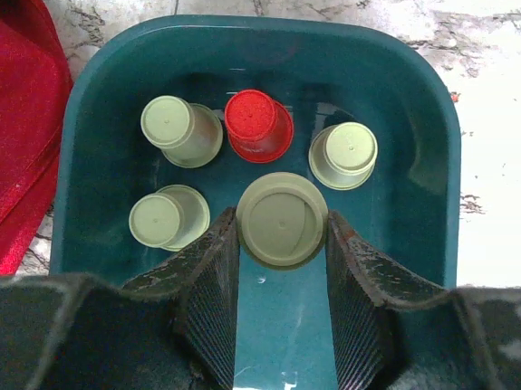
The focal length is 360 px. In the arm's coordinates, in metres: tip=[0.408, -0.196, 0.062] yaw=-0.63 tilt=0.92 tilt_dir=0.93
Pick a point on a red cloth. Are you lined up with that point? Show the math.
Red cloth: at (34, 75)
Where the gripper would land if it went straight down: (274, 216)
Error right in the image ≈ -0.124 m
Error up in the image ≈ 0.069 m
Image right, in the arm's axes = (cos(yaw), sin(yaw)) = (cos(-0.63), sin(-0.63)) = (0.808, -0.589)
Image up, in the arm's axes = (-sin(yaw), cos(yaw)) = (0.589, 0.808)
Move = error right × image right + error up × image up = -0.124 × (0.808, -0.589) + 0.069 × (0.589, 0.808) = (-0.060, 0.129) m
Goal = tip + move = (0.408, -0.196) + (-0.060, 0.129) = (0.348, -0.067) m
Distance to move = √((-0.060)² + 0.129²) = 0.142 m
Lined up (within 0.02 m)? 0.142 ≥ 0.02, so no
